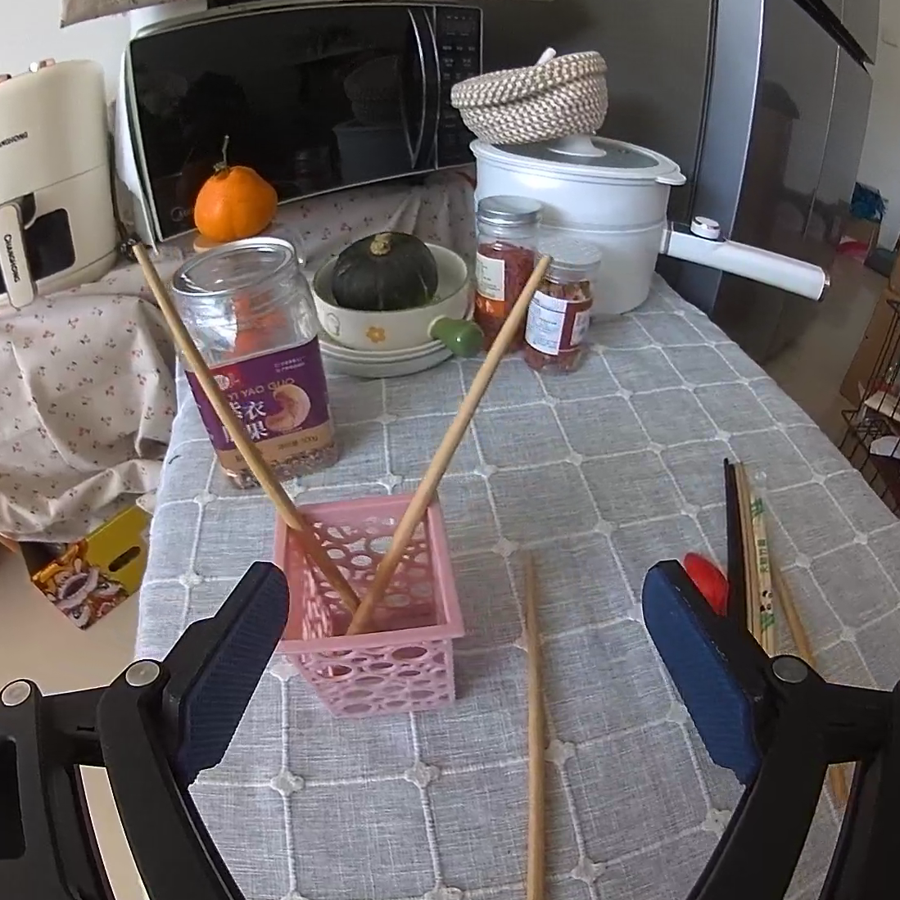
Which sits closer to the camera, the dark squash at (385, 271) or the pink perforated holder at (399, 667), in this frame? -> The pink perforated holder.
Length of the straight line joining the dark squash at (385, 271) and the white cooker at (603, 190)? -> ~22.4 cm.
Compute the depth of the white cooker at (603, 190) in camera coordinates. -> ~43.4 cm.
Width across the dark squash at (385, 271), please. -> ~9.7 cm.
